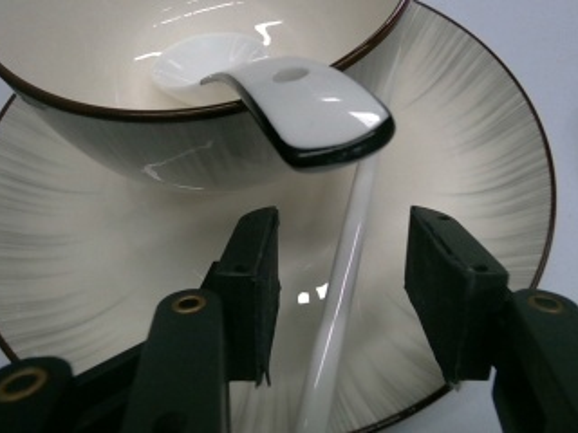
**Question:** Can you tell how far the spoon at (309, 109) is from the camera in centimetres?
**Answer:** 5.9 cm

**Question:** Looking at this photo, would you say the plate at (481, 143) is nearer to the camera than the bowl at (100, 127)?
**Answer:** No

**Question:** How far does pixel (94, 273) lie from the point of view of this shot in centimetres?
**Answer:** 13.1 cm

**Question:** Would you say pixel (421, 29) is behind pixel (503, 345), depth-wise, from the camera's view?
**Answer:** Yes

**Question:** So how far away from us is pixel (342, 399) in this picture in centimetres?
**Answer:** 9.9 cm

**Question:** So how far away from us is pixel (125, 112) in this picture in centimetres?
**Answer:** 7.9 cm

**Question:** depth of pixel (342, 195)
(in centimetres)
**Answer:** 14.5 cm

**Question:** Find the depth of pixel (181, 170). (in centimetres)
**Answer:** 9.7 cm

